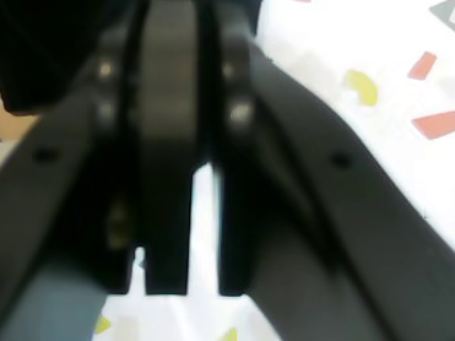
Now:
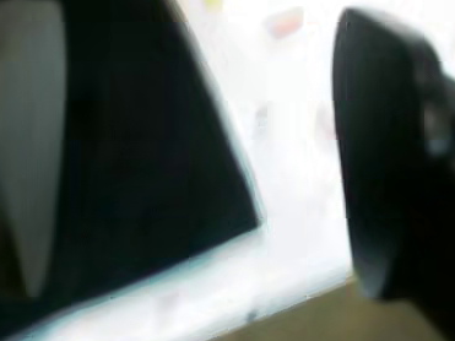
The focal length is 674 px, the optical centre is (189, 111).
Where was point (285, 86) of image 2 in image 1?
[436, 189]
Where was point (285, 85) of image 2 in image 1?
[436, 188]
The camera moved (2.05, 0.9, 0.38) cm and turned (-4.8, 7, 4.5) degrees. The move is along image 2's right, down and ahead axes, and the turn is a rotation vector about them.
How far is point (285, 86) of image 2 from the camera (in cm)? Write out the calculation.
Same point in image 1: (436, 189)
Lens distortion: small
With the camera's turn undone = (436, 189) rotated by (4.8, -7, -4.5) degrees = (348, 115)
Disparity in x = 348 - 285 = 63 px
Pixels from centre = 348 - 189 = 159 px
Depth = (focal length × move right - pixels from centre × move ahead) / disparity = (674 × 2.05 - 159 × 0.38) / 63 = (1381.7 - 60.42) / 63 = 1321.28 / 63 = 21.0 cm
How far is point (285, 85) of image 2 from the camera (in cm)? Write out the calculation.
Same point in image 1: (436, 188)
Lens distortion: small
With the camera's turn undone = (436, 188) rotated by (4.8, -7, -4.5) degrees = (348, 114)
Disparity in x = 348 - 285 = 63 px
Pixels from centre = 348 - 189 = 159 px
Depth = (focal length × move right - pixels from centre × move ahead) / disparity = (674 × 2.05 - 159 × 0.38) / 63 = (1381.7 - 60.42) / 63 = 1321.28 / 63 = 21.0 cm
